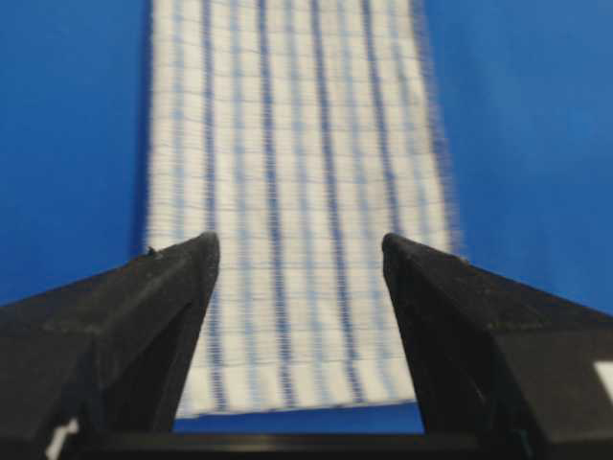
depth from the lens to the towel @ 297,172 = 274 millimeters.
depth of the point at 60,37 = 280 millimeters.
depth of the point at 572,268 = 285 millimeters.
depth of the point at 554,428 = 73 millimeters.
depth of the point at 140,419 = 123 millimeters.
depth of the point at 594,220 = 296 millimeters.
